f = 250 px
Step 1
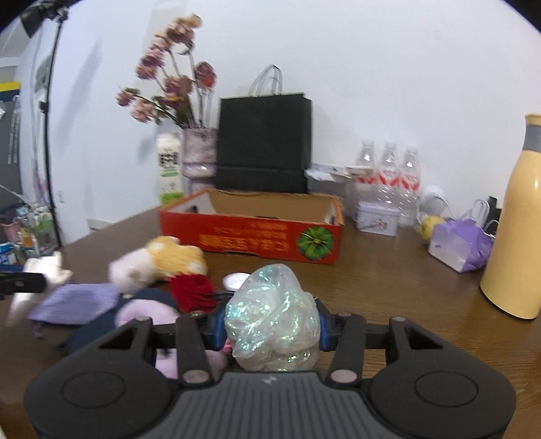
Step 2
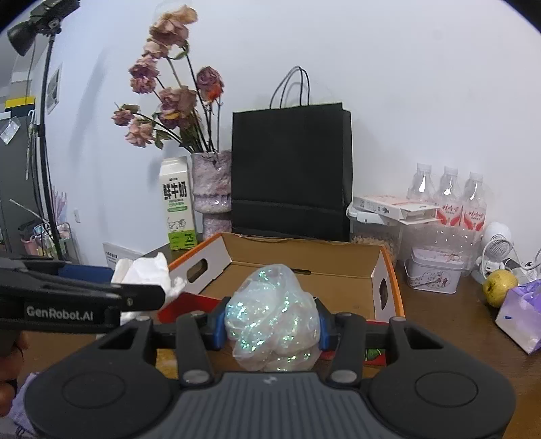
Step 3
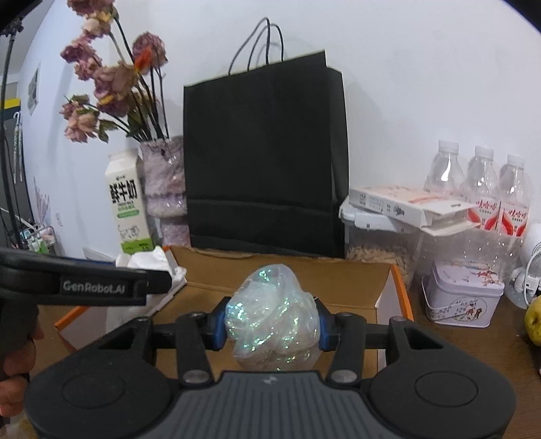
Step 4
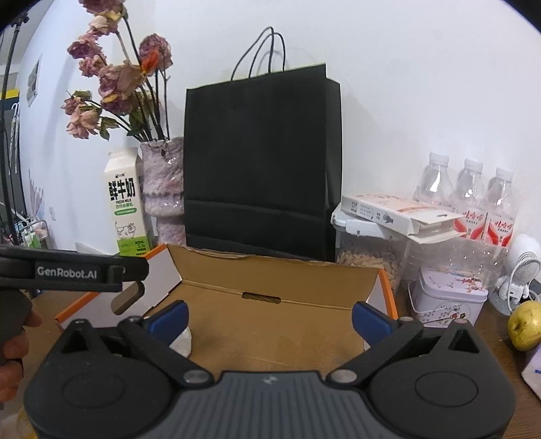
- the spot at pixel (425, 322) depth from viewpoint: 27.7 cm.
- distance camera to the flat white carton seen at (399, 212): 25.7 cm.
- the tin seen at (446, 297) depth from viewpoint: 25.7 cm.
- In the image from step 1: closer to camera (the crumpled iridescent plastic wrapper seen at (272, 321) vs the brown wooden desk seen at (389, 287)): The crumpled iridescent plastic wrapper.
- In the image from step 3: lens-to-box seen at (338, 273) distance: 30.1 cm.
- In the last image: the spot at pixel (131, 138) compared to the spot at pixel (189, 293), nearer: The spot at pixel (189, 293).
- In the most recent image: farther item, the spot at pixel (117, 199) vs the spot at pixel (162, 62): The spot at pixel (117, 199).
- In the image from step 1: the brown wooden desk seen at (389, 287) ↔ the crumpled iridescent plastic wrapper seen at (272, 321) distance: 29.8 cm.
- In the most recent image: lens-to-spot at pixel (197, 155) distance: 38.1 cm.
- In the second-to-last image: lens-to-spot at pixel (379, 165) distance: 35.5 cm.
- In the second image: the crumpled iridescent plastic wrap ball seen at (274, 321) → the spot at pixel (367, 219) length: 37.5 cm.
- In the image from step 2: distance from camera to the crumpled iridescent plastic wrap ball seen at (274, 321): 10.3 cm.
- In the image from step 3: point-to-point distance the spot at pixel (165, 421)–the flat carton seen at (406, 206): 26.9 cm.
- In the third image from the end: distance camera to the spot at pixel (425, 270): 38.7 cm.
